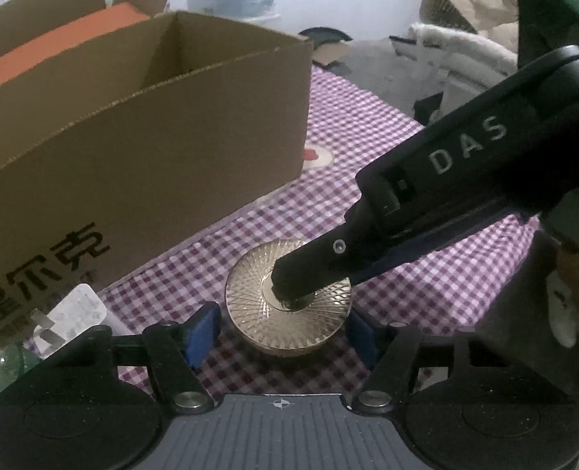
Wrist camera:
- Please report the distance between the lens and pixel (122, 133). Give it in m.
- Pixel (122, 133) sits about 0.121m away.
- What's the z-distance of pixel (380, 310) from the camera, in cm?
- Looks like 17.3cm.
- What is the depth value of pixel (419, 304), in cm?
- The camera is 17.6cm from pixel (419, 304).
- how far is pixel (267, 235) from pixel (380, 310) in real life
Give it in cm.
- Best guess: 8.8cm.
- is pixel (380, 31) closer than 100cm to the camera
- no
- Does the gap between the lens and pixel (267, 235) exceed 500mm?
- no
